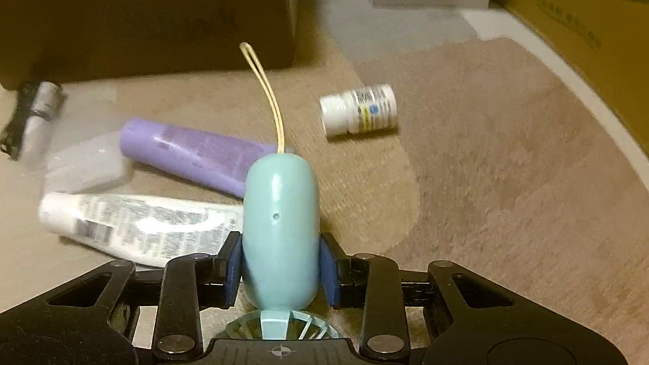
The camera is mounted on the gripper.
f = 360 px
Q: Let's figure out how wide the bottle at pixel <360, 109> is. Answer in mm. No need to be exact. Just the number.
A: 28
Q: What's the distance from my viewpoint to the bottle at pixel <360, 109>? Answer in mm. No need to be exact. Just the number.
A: 214
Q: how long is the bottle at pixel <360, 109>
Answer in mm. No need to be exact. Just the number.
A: 48
